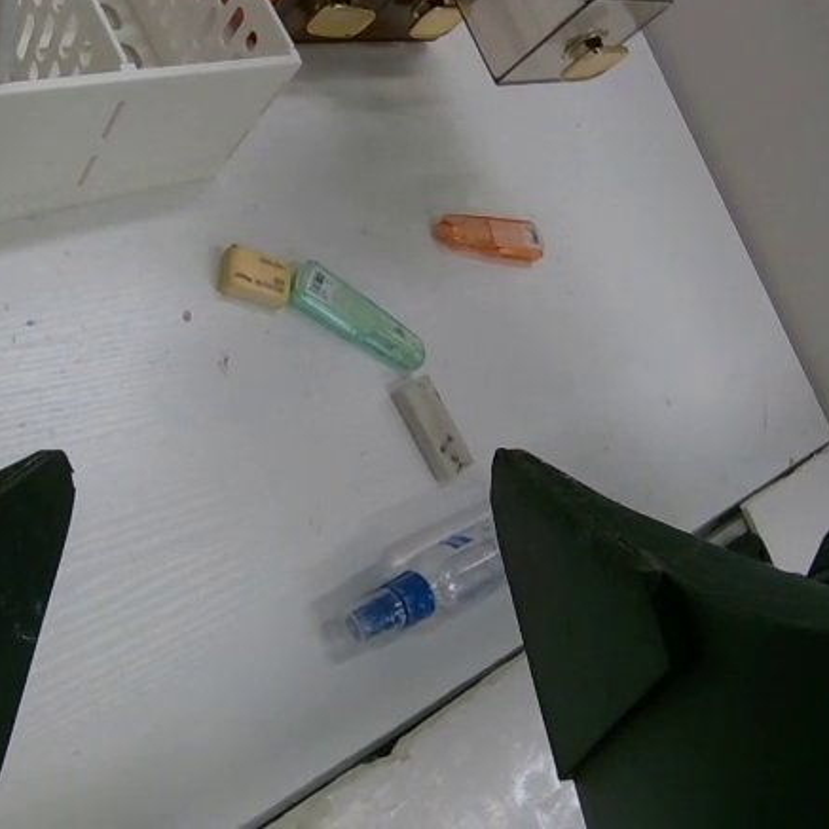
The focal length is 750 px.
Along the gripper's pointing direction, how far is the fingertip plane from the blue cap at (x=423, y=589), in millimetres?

Around 57 millimetres forward.

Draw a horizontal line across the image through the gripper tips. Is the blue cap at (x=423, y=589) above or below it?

In the image, the blue cap at (x=423, y=589) is below the gripper tips.

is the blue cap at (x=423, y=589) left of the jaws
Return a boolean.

False

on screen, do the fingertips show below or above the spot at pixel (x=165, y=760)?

The fingertips appear above the spot at pixel (x=165, y=760) in the photo.

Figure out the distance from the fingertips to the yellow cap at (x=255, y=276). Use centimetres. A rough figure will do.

Around 22 centimetres to the yellow cap at (x=255, y=276).

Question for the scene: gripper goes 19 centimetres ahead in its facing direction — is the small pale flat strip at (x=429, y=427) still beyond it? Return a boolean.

False

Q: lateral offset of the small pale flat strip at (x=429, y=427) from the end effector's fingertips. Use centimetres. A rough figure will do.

Just about 7 centimetres right.

